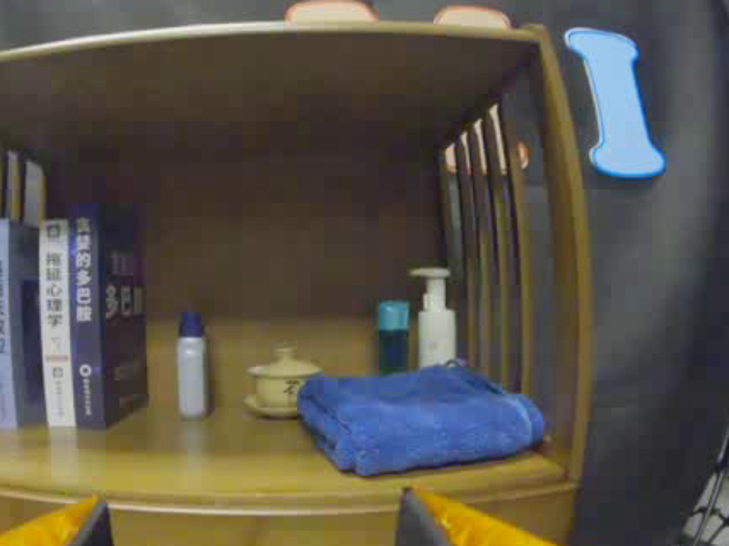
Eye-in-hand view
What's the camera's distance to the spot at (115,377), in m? ~0.580 meters
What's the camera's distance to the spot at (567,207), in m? ~0.446 meters
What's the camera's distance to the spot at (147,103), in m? ~0.528 meters
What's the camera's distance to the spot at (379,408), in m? ~0.475 meters
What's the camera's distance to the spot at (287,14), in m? ~0.766 meters
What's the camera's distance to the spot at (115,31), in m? ~0.724 meters
